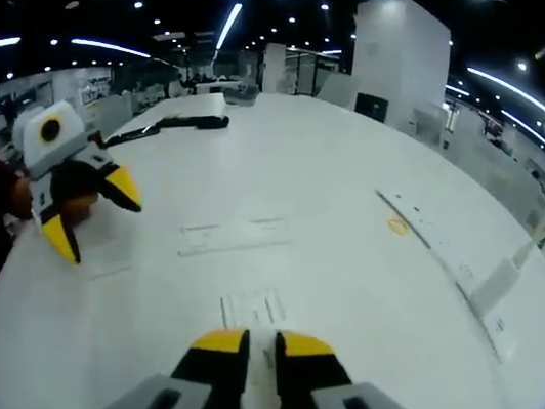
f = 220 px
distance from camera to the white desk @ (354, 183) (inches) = 11.9
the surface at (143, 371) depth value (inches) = 3.3
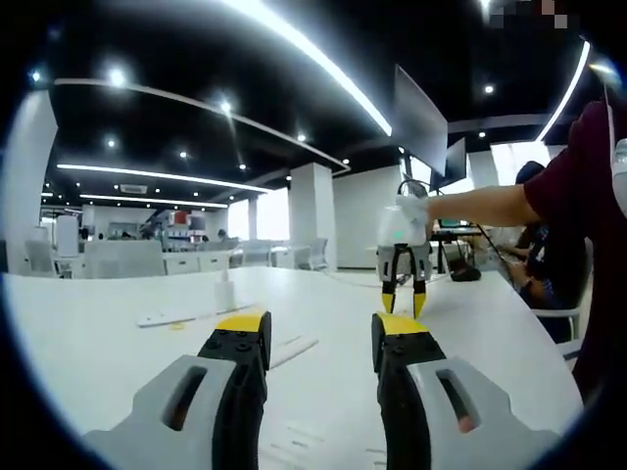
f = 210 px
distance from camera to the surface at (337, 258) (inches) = 231.5
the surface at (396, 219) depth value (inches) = 10.9
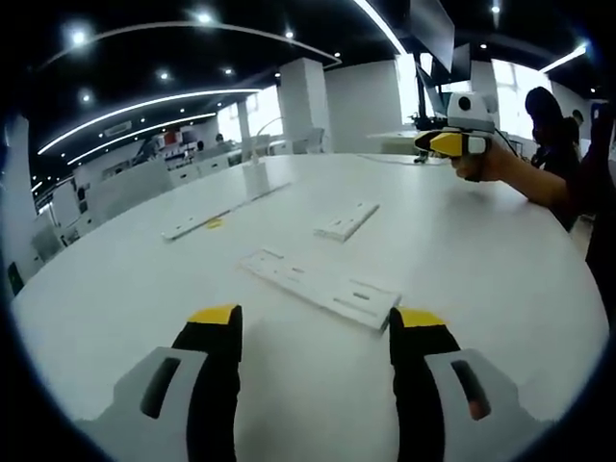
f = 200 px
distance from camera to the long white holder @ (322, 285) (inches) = 6.9
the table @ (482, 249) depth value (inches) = 6.7
